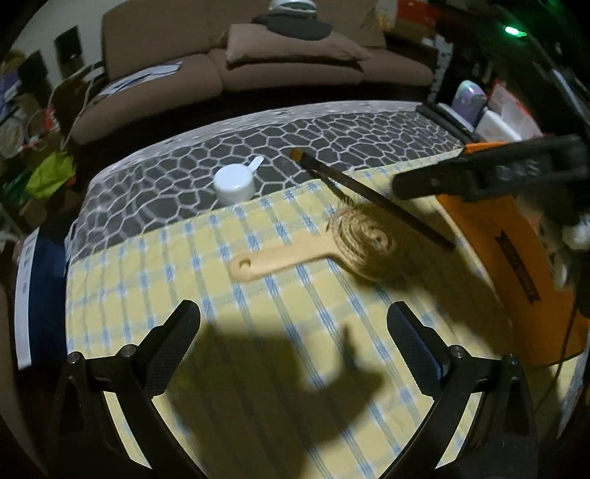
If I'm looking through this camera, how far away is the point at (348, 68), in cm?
72.7 centimeters.
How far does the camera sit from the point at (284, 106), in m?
0.792 meters.
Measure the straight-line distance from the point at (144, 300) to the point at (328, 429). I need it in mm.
189 millimeters.
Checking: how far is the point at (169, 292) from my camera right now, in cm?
17.9 centimeters.
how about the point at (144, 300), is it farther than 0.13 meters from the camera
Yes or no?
Yes.
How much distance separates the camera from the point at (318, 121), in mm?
348 millimeters.
